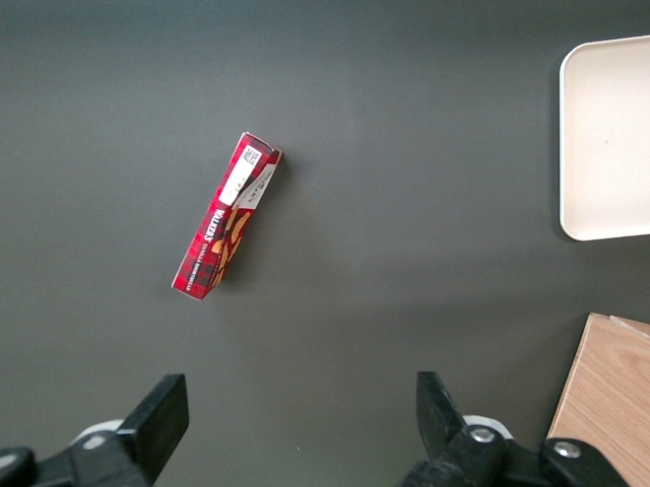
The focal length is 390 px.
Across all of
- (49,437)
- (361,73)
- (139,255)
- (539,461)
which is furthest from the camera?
(49,437)

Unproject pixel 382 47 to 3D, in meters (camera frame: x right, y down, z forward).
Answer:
(0.072, -0.267, 0.518)

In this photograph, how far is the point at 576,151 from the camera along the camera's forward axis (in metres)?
0.540

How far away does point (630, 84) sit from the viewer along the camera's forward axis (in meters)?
0.523

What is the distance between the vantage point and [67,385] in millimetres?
598

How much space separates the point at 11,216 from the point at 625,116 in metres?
0.863

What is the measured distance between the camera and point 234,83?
0.525 m

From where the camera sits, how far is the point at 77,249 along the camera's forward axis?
0.564 m

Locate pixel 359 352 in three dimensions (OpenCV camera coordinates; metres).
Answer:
(0.047, 0.157, 0.595)

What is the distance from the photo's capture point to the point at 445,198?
1.816ft

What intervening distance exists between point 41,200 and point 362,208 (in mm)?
453

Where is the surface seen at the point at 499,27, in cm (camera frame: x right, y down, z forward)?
(22.5, -29.0, 51.3)

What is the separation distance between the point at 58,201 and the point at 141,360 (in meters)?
0.260

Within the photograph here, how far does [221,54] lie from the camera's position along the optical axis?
1.701ft

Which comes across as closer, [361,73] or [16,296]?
[361,73]

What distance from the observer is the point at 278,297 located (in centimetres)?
58.1

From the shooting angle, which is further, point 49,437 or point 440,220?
point 49,437

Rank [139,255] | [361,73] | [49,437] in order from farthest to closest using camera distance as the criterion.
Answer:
[49,437], [139,255], [361,73]

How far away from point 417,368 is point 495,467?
556 mm

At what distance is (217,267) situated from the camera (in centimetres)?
49.4

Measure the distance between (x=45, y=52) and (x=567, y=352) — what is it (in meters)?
0.846

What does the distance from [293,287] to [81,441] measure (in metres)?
0.480

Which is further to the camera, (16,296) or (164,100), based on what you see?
(16,296)
